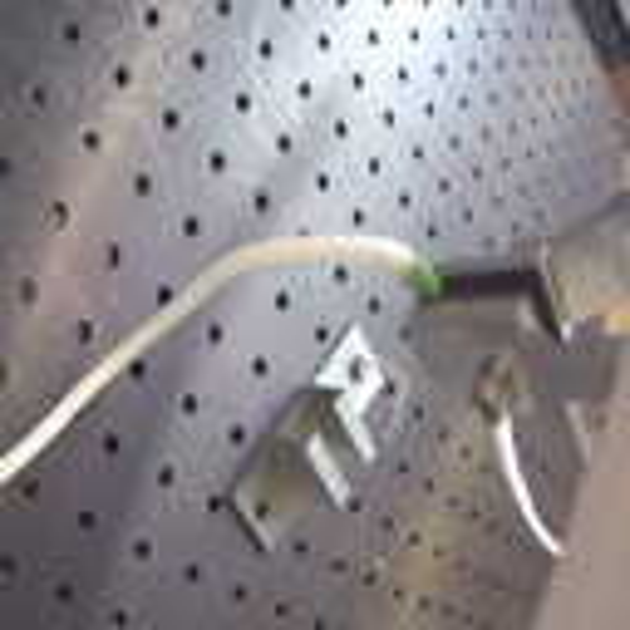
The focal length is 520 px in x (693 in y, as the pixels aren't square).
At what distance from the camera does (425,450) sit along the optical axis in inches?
11.46

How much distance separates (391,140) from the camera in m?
0.28

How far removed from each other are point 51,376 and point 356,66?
18.7 centimetres

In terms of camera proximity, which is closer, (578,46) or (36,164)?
(36,164)

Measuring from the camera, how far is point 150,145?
198 millimetres

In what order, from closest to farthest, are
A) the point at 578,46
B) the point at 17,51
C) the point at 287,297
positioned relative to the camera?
the point at 17,51, the point at 287,297, the point at 578,46

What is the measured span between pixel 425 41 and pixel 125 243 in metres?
0.20

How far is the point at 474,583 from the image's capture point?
323 millimetres

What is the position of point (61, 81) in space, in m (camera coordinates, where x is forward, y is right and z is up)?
(0.176, -0.100, 0.069)

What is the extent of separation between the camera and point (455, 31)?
30.9 cm

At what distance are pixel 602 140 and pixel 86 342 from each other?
468 millimetres

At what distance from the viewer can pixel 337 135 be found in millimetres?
253

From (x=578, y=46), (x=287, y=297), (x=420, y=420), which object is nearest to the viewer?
(x=287, y=297)

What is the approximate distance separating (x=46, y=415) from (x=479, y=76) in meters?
0.30

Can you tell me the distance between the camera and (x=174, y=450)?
205 mm

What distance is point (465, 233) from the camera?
31.1cm

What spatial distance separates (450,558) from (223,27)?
26.3 centimetres

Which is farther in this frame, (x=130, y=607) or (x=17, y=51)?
(x=130, y=607)

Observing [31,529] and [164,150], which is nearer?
[31,529]

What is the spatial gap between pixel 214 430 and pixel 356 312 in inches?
3.42

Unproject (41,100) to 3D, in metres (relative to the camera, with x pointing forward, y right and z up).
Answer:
(0.193, -0.119, 0.070)

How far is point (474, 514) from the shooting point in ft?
1.06

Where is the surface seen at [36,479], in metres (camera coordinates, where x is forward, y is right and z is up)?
(0.172, -0.107, -0.046)
